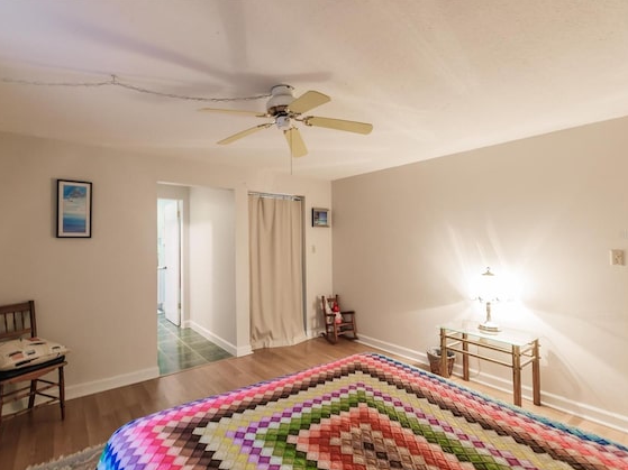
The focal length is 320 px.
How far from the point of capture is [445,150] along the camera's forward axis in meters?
3.45

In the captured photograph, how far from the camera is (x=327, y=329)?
15.0 ft

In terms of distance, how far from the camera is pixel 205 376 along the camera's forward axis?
11.0ft

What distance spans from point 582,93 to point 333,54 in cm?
171

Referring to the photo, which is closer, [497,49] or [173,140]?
[497,49]

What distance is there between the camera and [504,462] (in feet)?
4.05

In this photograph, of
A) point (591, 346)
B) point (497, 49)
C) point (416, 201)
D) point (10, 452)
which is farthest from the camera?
point (416, 201)

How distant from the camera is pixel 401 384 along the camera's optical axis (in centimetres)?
185

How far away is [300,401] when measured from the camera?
1663 millimetres

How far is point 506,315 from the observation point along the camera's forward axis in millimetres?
3164

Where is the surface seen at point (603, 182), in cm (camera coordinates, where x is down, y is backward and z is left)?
(-41, -263, -227)

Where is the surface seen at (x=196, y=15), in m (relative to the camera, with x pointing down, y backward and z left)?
(-0.91, -1.30, 0.49)

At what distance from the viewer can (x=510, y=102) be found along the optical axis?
226 centimetres

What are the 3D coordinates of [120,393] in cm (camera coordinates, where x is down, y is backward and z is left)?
(150, -295, 183)

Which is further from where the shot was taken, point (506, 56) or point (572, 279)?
point (572, 279)

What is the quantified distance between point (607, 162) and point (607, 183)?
0.17 m

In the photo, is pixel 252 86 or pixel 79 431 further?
pixel 79 431

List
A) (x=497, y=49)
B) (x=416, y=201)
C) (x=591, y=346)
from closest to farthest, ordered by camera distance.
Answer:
(x=497, y=49)
(x=591, y=346)
(x=416, y=201)

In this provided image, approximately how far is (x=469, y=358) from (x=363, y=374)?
6.42ft

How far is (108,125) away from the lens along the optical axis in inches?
96.7

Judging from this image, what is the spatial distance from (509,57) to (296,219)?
10.7 feet

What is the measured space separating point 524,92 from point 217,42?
1907 millimetres

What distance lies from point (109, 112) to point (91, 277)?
162 centimetres
